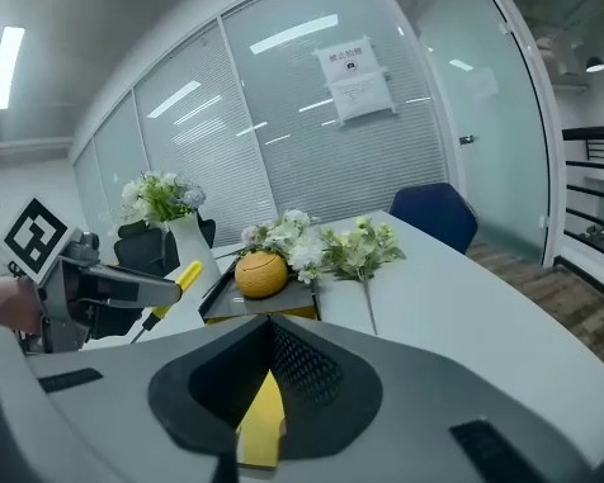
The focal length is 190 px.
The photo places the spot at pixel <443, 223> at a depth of 31.6 in.
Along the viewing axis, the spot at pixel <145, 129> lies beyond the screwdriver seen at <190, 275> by 40.3 in.
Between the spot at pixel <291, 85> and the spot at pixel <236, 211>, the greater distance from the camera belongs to the spot at pixel <236, 211>.
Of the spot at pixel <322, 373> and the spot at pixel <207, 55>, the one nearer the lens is the spot at pixel <322, 373>.
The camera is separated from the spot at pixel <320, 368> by 2.8 in.
